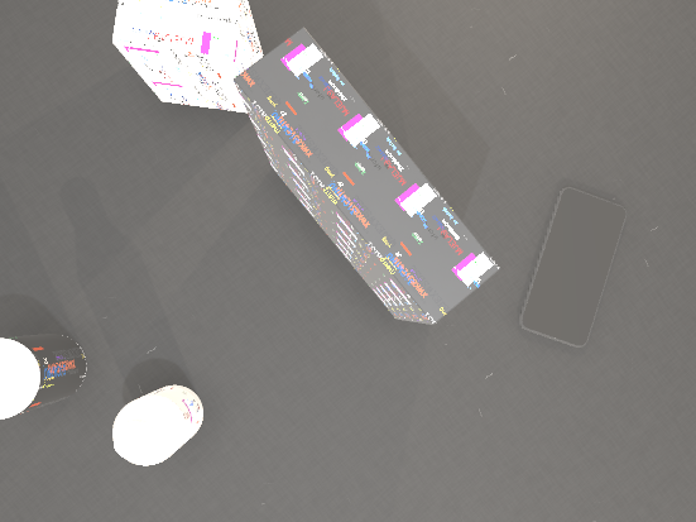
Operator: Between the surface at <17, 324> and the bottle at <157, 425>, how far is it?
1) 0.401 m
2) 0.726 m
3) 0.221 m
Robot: 3) 0.221 m
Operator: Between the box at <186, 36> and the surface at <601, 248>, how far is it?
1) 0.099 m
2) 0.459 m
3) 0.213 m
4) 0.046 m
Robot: 2) 0.459 m
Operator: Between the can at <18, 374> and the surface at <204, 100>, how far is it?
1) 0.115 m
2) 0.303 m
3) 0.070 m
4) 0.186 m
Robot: 2) 0.303 m
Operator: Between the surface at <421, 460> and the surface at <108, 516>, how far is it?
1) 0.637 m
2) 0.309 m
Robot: 2) 0.309 m
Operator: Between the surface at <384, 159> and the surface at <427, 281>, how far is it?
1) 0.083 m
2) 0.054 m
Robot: 1) 0.083 m
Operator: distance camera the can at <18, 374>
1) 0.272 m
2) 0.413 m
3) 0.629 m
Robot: 3) 0.629 m
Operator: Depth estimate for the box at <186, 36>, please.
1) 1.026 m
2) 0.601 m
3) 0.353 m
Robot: 2) 0.601 m
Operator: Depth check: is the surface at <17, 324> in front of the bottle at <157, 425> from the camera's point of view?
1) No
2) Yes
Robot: 1) No
